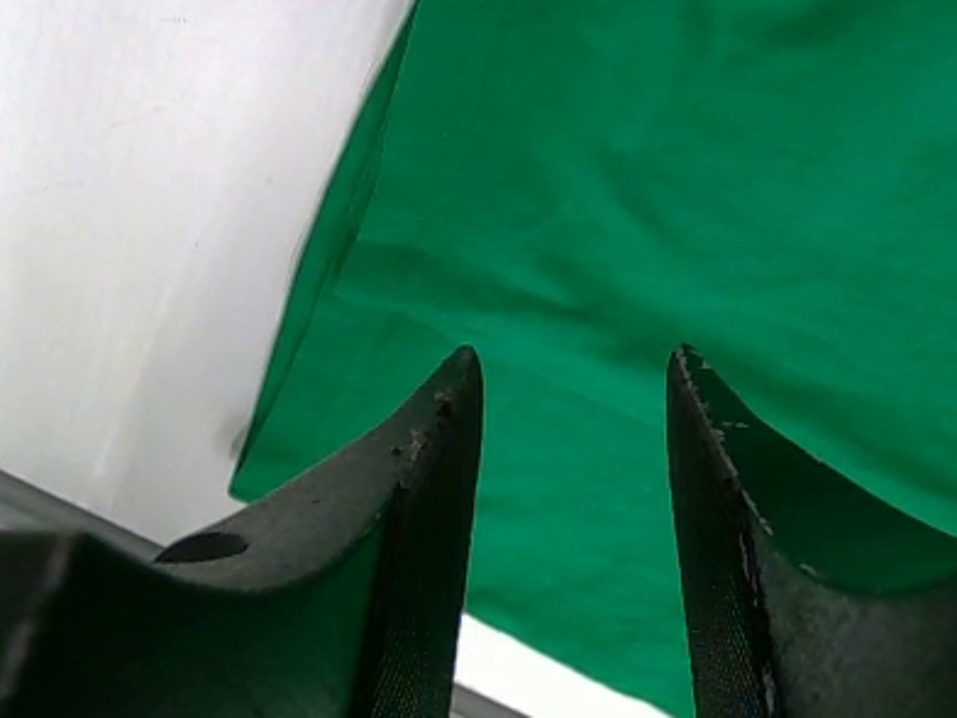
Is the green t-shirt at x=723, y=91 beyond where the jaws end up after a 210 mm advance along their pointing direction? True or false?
False.
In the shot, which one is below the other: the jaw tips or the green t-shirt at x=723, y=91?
The jaw tips appear below the green t-shirt at x=723, y=91 in the shot.
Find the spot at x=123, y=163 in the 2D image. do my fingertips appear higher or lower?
The fingertips are lower in the 2D image.
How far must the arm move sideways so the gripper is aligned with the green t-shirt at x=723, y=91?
Maybe 40 mm to the right.
